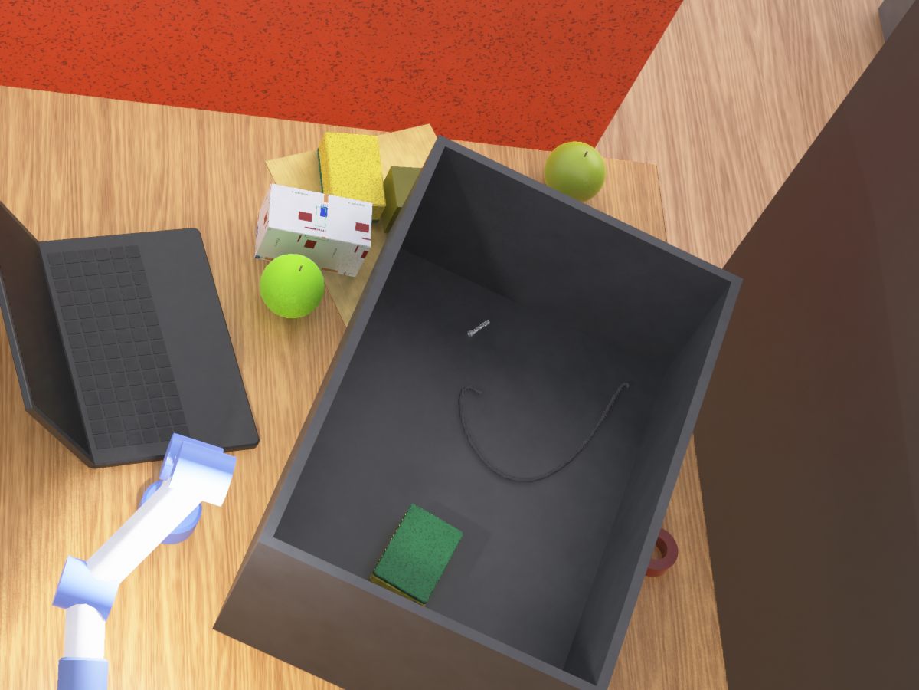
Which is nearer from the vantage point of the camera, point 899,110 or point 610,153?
point 899,110

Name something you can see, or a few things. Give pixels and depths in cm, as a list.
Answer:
- sponge [416,555]: 292.1 cm

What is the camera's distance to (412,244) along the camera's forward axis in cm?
316.8

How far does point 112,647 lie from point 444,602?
0.393 metres

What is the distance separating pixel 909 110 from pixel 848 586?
59.1cm

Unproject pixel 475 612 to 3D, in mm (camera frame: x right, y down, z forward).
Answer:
(19, 309, 2948)

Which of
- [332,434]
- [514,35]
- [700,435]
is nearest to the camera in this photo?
[332,434]

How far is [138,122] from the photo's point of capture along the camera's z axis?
10.378 feet

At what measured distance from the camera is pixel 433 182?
3062mm

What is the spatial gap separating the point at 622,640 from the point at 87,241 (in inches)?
32.08

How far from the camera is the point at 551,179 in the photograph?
3261mm

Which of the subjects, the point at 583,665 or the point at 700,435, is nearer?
the point at 583,665

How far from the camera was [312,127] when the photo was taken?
127.57 inches

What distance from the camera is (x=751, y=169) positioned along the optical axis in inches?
169.53

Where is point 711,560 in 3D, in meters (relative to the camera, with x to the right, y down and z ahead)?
(0.354, 0.301, 3.581)

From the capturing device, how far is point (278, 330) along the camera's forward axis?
3068mm

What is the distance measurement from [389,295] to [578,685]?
0.649m

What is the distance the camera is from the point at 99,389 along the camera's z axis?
2.939m
